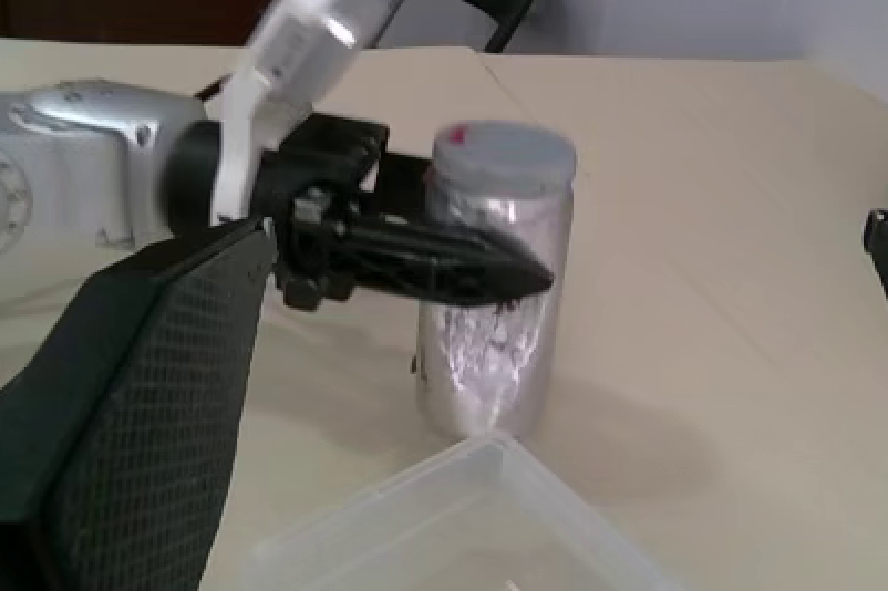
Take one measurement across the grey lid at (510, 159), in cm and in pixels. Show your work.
Physical span: about 5.2 cm
Edges: (432, 153), (576, 165)
Span in pixels = sqrt((576 - 432)^2 + (165 - 153)^2) = 144 px
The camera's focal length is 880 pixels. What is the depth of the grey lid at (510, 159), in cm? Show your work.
Depth = focal length * physical span / span in pixels = 880 * 5.2 / 144 = 31.8 cm
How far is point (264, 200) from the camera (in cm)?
29.4
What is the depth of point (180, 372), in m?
0.075
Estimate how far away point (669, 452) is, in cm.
34.8
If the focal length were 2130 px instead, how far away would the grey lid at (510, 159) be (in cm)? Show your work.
Depth = focal length * physical span / span in pixels = 2130 * 5.2 / 144 = 76.9 cm
